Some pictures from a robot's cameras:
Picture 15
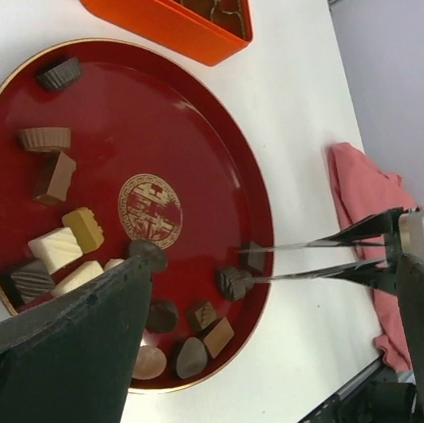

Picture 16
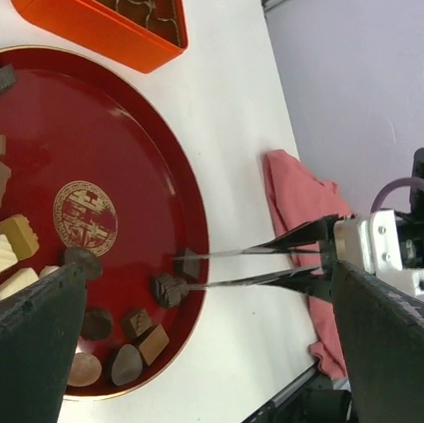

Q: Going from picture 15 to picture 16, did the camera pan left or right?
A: Right.
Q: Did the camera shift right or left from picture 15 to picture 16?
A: Right.
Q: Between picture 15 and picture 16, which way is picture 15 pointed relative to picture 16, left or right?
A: Left.
